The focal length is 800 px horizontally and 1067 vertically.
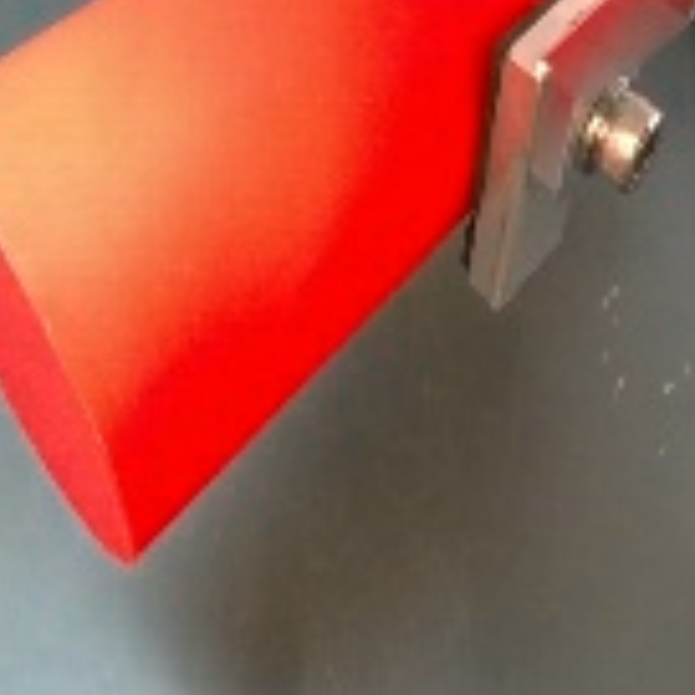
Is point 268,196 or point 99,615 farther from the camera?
point 99,615

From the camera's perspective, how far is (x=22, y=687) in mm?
170

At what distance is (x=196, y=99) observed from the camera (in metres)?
0.10

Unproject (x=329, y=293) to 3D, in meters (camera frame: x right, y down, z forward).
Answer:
(-0.003, -0.006, 0.113)

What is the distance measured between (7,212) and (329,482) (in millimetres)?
116

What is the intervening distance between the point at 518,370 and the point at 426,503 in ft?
0.13

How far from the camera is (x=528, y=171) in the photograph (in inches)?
4.64

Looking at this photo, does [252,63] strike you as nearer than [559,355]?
Yes

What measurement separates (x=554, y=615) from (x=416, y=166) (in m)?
0.10

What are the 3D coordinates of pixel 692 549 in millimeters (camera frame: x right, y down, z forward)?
(81, 36, 191)

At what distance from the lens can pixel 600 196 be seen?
23.8 cm

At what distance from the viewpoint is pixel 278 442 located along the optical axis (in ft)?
0.65

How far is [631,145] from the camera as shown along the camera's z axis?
0.11 meters

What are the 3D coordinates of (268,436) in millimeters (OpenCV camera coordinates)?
(-20, 16, 199)

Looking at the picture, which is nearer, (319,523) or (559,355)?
(319,523)

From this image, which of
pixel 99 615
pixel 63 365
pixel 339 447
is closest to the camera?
pixel 63 365

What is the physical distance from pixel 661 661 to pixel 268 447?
9.7 centimetres

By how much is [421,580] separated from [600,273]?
88 mm

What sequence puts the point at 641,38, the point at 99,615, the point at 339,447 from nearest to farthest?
the point at 641,38, the point at 99,615, the point at 339,447

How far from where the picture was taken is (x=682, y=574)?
188 mm

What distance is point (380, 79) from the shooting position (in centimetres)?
11.3

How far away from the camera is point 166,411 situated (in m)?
0.10

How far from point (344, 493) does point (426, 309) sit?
47 mm
